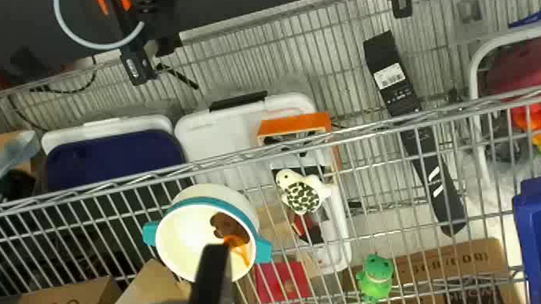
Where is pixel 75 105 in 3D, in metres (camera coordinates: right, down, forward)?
(-0.489, -0.114, 1.487)

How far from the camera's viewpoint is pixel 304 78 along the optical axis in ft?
4.145

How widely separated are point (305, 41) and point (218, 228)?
0.616 meters

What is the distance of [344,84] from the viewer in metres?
1.260

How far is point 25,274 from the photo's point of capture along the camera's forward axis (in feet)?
2.965

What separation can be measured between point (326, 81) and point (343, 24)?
126 mm

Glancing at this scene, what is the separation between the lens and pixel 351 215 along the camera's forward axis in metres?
1.390

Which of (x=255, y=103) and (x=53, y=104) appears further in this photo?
(x=53, y=104)

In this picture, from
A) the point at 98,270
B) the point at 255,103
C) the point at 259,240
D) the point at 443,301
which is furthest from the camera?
the point at 443,301

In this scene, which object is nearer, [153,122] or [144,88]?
[153,122]

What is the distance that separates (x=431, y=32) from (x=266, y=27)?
1.104 ft

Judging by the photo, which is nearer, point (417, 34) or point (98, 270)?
point (98, 270)

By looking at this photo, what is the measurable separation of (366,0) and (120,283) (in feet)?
2.359

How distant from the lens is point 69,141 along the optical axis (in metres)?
1.206

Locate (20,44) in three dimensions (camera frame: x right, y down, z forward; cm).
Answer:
(-32.3, -13.8, 77.5)

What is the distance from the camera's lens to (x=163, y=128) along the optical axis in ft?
3.828

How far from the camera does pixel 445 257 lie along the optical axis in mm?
1495

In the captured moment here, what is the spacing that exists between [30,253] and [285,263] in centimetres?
44.2

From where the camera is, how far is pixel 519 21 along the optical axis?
111.4 cm

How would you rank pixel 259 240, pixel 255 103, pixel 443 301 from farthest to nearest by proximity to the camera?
pixel 443 301 → pixel 255 103 → pixel 259 240

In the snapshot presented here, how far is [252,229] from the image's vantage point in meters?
0.677

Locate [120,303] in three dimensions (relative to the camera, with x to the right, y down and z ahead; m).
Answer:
(-0.192, 0.195, 0.731)

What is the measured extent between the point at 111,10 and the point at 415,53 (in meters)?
0.686
